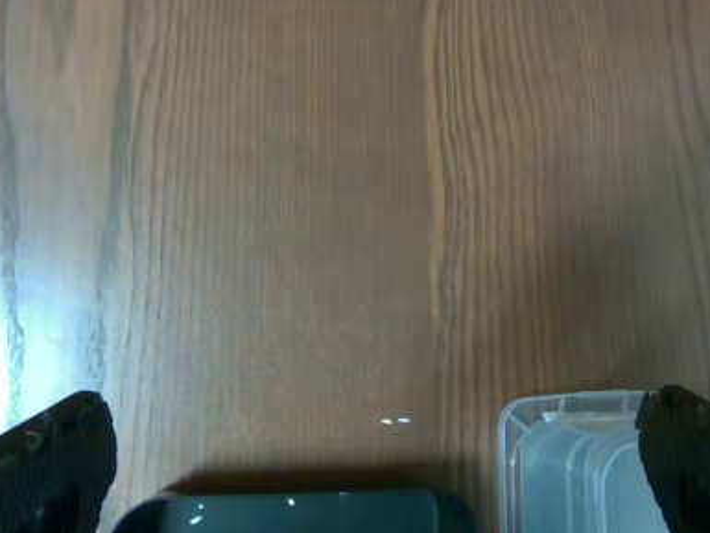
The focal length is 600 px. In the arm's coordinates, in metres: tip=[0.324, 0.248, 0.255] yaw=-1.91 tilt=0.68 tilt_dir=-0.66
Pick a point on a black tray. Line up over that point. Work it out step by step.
Black tray: at (295, 511)
Spot straight below the gripper: (255, 346)
Error right in the picture ≈ 0.026 m
Error up in the picture ≈ -0.091 m
Picture right, in the arm's axes = (cos(yaw), sin(yaw)) = (cos(-1.91), sin(-1.91)) = (-0.333, -0.943)
Picture up, in the arm's axes = (-sin(yaw), cos(yaw)) = (0.943, -0.333)
Move = error right × picture right + error up × picture up = 0.026 × (-0.333, -0.943) + (-0.091) × (0.943, -0.333) = (-0.094, 0.006) m
New position = tip + move = (0.324, 0.248) + (-0.094, 0.006) = (0.230, 0.254) m
Length of the move = √((-0.094)² + 0.006²) = 0.094 m
Lined up already (within 0.02 m)? 0.094 ≥ 0.02, so no
